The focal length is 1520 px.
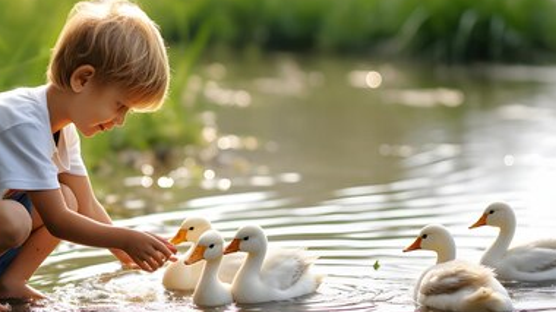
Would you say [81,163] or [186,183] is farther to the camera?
[186,183]

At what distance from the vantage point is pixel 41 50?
22.2ft

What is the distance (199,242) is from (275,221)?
1374 mm

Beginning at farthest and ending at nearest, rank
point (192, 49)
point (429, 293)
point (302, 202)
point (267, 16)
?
point (267, 16) → point (192, 49) → point (302, 202) → point (429, 293)

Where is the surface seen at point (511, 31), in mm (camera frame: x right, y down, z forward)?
(2102, -1121, 13770)

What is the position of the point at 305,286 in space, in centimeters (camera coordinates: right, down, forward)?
(9, 44, 510)

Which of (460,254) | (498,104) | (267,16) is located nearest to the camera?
(460,254)

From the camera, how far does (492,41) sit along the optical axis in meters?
13.8

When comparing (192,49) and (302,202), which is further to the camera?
(192,49)

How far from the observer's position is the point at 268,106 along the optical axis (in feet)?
36.3

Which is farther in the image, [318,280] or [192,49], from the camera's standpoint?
[192,49]

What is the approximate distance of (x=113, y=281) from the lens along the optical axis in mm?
5328

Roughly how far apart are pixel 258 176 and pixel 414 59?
21.7 ft

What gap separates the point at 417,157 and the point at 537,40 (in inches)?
222

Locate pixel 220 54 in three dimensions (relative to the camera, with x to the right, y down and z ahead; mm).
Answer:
(-575, -1004, 15088)

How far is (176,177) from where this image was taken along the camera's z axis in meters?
7.81

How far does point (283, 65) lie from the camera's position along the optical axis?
1413cm

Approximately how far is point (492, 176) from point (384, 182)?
60 cm

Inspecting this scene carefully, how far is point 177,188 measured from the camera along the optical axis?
24.5 ft

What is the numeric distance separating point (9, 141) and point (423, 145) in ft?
15.4

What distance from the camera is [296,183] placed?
7570 mm

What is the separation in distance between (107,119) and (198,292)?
68 centimetres

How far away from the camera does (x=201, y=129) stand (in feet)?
29.3
